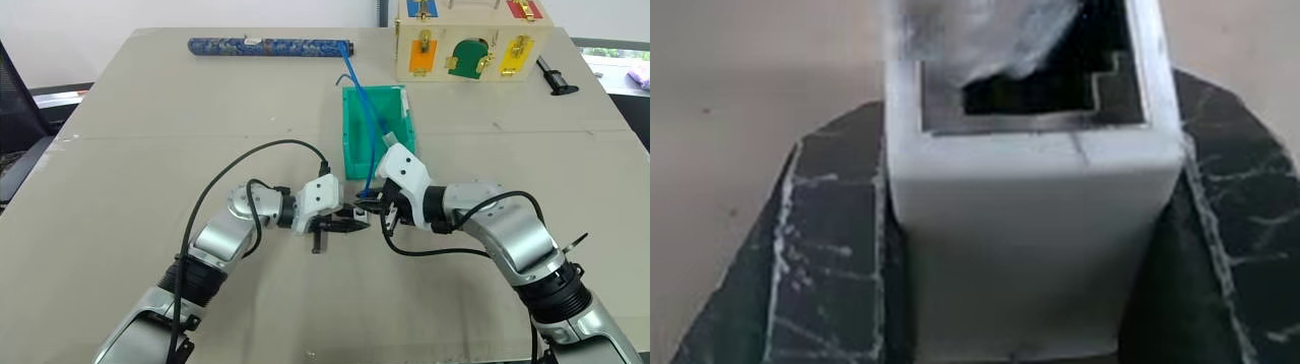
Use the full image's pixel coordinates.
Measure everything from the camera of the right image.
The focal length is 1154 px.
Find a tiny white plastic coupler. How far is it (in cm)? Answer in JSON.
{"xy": [1027, 157], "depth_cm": 6.9}
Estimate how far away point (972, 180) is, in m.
0.070
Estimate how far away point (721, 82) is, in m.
0.102
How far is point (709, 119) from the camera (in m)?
0.100
